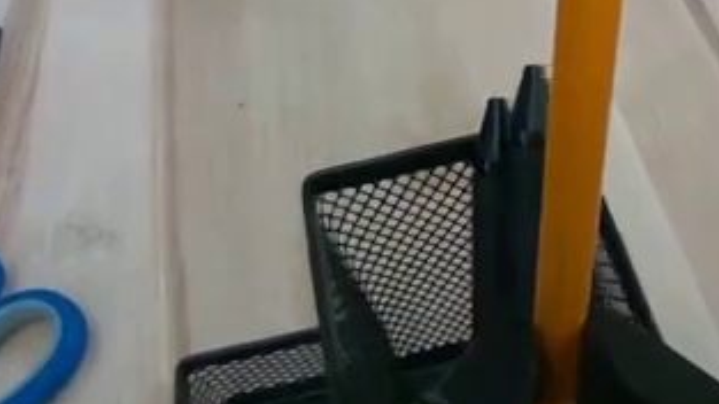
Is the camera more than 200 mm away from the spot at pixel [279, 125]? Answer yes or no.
Yes.

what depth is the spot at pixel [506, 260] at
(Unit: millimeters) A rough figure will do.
Roughly 136 mm.

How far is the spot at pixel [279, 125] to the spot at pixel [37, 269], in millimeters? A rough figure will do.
Roughly 96 mm.

